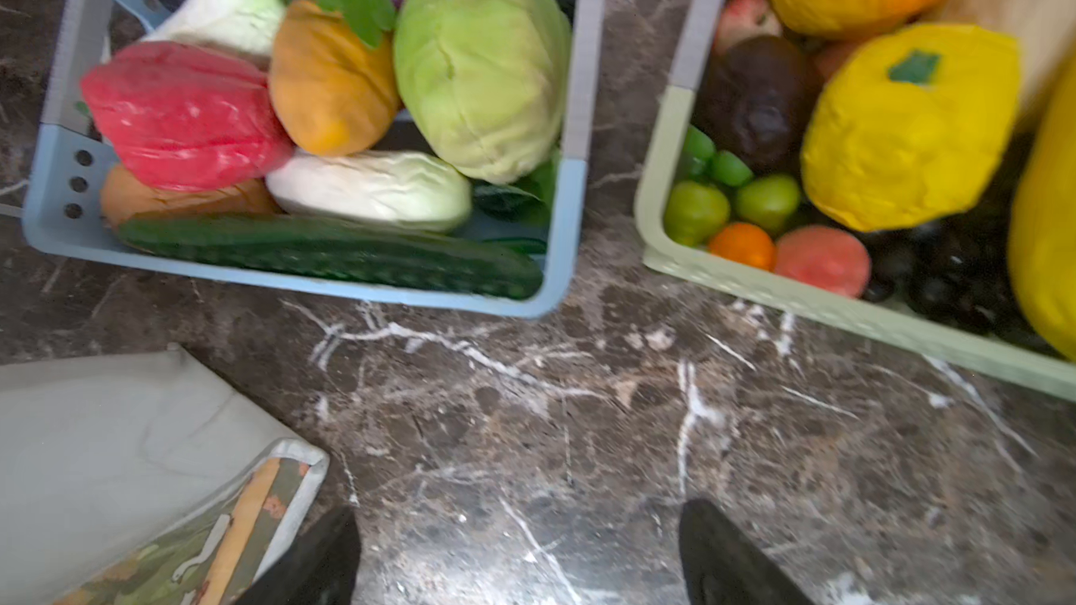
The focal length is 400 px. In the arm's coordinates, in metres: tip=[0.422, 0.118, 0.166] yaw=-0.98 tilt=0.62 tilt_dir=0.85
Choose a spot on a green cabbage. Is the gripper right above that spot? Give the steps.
Green cabbage: pixel (483, 37)
Spot straight below the gripper: (562, 417)
Error right in the picture ~ -0.024 m
Error up in the picture ~ 0.163 m
Picture right, in the arm's axes = (cos(yaw), sin(yaw)) = (cos(-0.98), sin(-0.98)) = (0.557, -0.830)
Picture up, in the arm's axes = (-sin(yaw), cos(yaw)) = (0.830, 0.557)
Move = error right * picture right + error up * picture up = -0.024 * (0.557, -0.830) + 0.163 * (0.830, 0.557) = (0.122, 0.111) m
Goal = tip + move = (0.422, 0.118) + (0.122, 0.111) = (0.544, 0.229) m
Length of the move = sqrt(0.122**2 + 0.111**2) = 0.165 m
Lined up (within 0.02 m)? 0.165 >= 0.02, so no
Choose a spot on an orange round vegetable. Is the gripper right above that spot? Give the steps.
Orange round vegetable: pixel (745, 245)
Spot straight below the gripper: (562, 417)
Error right in the picture ~ 0.097 m
Error up in the picture ~ 0.088 m
Picture right, in the arm's axes = (cos(yaw), sin(yaw)) = (cos(-0.98), sin(-0.98)) = (0.557, -0.830)
Picture up, in the arm's axes = (-sin(yaw), cos(yaw)) = (0.830, 0.557)
Move = error right * picture right + error up * picture up = 0.097 * (0.557, -0.830) + 0.088 * (0.830, 0.557) = (0.127, -0.031) m
Goal = tip + move = (0.422, 0.118) + (0.127, -0.031) = (0.549, 0.087) m
Length of the move = sqrt(0.127**2 + (-0.031)**2) = 0.131 m
Lined up (within 0.02 m)? 0.131 >= 0.02, so no
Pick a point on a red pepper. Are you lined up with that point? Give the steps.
Red pepper: pixel (177, 101)
Spot straight below the gripper: (562, 417)
Error right in the picture ~ -0.165 m
Error up in the picture ~ 0.144 m
Picture right, in the arm's axes = (cos(yaw), sin(yaw)) = (cos(-0.98), sin(-0.98)) = (0.557, -0.830)
Picture up, in the arm's axes = (-sin(yaw), cos(yaw)) = (0.830, 0.557)
Move = error right * picture right + error up * picture up = -0.165 * (0.557, -0.830) + 0.144 * (0.830, 0.557) = (0.028, 0.217) m
Goal = tip + move = (0.422, 0.118) + (0.028, 0.217) = (0.450, 0.335) m
Length of the move = sqrt(0.028**2 + 0.217**2) = 0.219 m
Lined up (within 0.02 m)? 0.219 >= 0.02, so no
